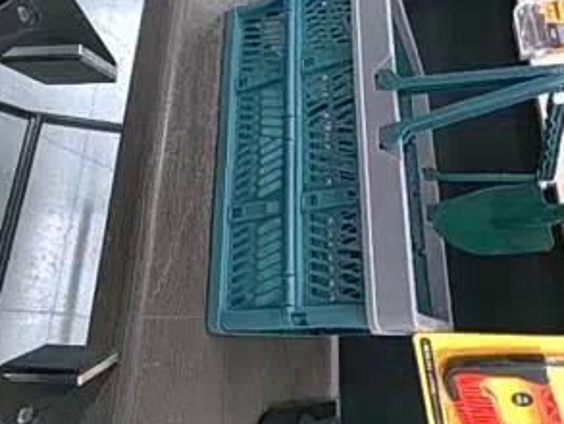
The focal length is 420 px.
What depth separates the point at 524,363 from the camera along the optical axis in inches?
11.02

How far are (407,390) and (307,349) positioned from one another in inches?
5.18

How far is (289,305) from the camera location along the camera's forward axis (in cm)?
28.3

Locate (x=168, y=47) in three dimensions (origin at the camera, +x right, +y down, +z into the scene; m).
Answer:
(-0.087, -0.128, 0.328)

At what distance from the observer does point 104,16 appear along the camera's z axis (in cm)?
119.4

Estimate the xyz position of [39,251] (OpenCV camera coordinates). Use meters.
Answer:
(-0.562, 0.092, 1.004)

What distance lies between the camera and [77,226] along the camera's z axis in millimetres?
1096

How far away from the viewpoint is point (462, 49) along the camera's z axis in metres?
0.534

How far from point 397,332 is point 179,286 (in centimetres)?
15.3

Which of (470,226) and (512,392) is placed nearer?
(512,392)

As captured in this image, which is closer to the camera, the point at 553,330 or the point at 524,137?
the point at 553,330

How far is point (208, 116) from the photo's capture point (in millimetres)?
354

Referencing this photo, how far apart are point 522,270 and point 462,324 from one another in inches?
3.34

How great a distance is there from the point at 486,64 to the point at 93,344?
1.714 feet

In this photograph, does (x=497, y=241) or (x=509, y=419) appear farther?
(x=497, y=241)

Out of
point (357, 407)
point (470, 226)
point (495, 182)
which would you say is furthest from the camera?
point (357, 407)

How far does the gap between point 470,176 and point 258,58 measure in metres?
0.245

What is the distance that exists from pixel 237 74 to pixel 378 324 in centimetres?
25.0

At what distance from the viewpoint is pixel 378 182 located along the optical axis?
0.909 ft

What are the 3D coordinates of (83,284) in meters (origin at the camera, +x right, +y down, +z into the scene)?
(-0.502, 0.183, 1.092)

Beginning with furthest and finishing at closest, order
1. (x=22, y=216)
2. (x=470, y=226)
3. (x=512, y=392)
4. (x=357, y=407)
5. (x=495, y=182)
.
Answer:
1. (x=22, y=216)
2. (x=357, y=407)
3. (x=495, y=182)
4. (x=470, y=226)
5. (x=512, y=392)

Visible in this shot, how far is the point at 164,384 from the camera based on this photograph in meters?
0.272

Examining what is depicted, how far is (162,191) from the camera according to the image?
29.6cm
